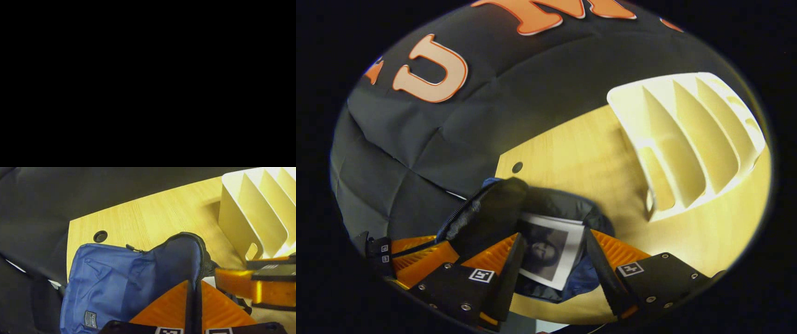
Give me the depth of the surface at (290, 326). 286 mm.
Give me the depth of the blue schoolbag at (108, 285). 376 mm.
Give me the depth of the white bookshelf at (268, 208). 327 mm.
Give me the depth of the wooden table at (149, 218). 596 mm.
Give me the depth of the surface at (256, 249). 332 mm.
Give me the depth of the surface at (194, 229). 535 mm.
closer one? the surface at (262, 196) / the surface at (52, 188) The surface at (262, 196).
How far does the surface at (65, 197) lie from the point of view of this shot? Around 538 mm.
